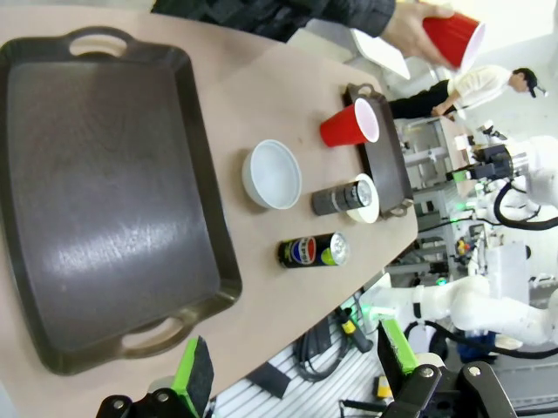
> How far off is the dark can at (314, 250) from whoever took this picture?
48.0cm.
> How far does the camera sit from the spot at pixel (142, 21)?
39.6cm.
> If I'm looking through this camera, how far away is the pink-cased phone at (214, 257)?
Pink-cased phone not found.
